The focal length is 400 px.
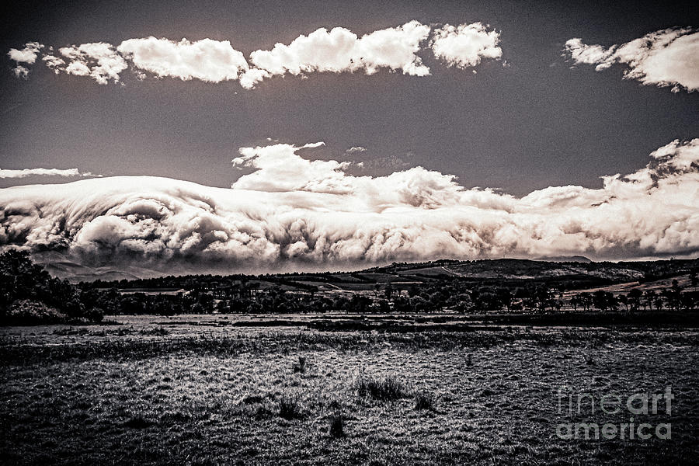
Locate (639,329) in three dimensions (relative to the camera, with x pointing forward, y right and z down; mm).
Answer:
(55094, 39919, 13306)

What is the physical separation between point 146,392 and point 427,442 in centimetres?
1281

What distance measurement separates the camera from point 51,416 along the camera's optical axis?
14.5m

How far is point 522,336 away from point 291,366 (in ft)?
98.5

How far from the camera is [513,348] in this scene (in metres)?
33.8

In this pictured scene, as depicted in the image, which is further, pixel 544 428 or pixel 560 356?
pixel 560 356

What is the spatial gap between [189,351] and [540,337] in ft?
117

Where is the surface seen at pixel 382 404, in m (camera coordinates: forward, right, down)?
(17.39, 1.43, 7.44)

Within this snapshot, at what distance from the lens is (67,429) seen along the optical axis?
44.1 feet

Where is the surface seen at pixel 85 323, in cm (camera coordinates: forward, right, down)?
(6200, -4083, 1401)

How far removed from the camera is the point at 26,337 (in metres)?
38.3

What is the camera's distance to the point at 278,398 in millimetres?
17828

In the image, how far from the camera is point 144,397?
17578 millimetres

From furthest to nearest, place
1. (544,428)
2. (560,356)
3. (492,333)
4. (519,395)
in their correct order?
(492,333) > (560,356) > (519,395) > (544,428)

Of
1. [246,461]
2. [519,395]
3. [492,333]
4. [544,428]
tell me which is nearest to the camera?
[246,461]

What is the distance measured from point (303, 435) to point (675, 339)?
4203 centimetres

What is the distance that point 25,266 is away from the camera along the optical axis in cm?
6272

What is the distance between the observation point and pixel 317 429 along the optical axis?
46.4 feet

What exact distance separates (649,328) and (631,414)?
53.8 m

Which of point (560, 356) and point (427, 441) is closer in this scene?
point (427, 441)

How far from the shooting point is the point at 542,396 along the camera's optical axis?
59.9ft

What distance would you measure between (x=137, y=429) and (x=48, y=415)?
12.2 ft

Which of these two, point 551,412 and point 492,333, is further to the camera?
point 492,333
